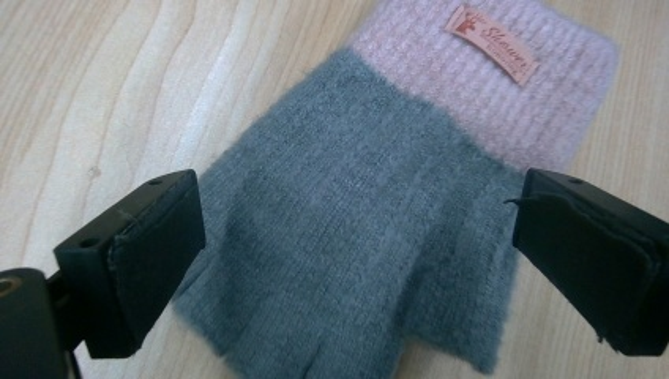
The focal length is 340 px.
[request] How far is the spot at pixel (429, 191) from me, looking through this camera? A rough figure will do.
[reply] 126 millimetres
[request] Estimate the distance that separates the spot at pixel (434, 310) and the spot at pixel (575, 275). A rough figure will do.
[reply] 44 millimetres
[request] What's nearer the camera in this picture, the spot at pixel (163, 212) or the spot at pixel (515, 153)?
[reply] the spot at pixel (163, 212)
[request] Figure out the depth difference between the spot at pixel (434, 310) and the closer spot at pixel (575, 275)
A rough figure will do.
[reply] 34 millimetres
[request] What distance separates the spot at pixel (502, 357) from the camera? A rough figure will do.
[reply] 126 millimetres
